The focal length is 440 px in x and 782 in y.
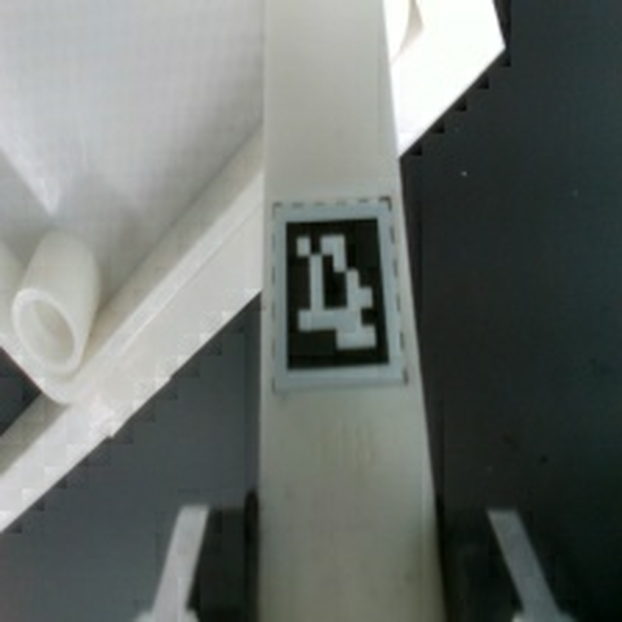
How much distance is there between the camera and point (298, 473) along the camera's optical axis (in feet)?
0.26

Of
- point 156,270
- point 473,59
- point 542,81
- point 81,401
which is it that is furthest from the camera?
point 81,401

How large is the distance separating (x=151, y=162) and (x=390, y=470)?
0.544 feet

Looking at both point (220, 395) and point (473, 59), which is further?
point (220, 395)

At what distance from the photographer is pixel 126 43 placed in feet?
0.60

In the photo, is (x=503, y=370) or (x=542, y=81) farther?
(x=503, y=370)

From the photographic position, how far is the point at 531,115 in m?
0.19

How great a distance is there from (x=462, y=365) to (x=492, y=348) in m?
0.02

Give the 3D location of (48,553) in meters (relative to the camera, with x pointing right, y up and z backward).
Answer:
(-0.222, -0.116, -0.365)

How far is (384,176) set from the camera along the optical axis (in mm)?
93

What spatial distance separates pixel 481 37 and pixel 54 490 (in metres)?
0.33

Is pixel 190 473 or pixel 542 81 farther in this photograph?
pixel 190 473

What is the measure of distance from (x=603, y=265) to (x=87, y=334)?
0.26 m

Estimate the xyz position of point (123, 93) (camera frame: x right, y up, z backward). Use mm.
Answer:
(-84, 53, -193)

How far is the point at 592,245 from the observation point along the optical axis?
0.22 metres

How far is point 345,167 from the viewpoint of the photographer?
9.4 centimetres

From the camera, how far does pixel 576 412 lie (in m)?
0.27

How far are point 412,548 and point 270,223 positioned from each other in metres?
0.04

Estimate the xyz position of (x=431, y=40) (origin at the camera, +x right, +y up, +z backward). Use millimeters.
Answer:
(40, 51, -151)

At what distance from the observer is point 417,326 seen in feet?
0.81

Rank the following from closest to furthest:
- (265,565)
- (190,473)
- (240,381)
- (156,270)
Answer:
(265,565), (156,270), (240,381), (190,473)

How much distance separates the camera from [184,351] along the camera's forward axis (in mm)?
219

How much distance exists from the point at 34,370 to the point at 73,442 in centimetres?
3.9
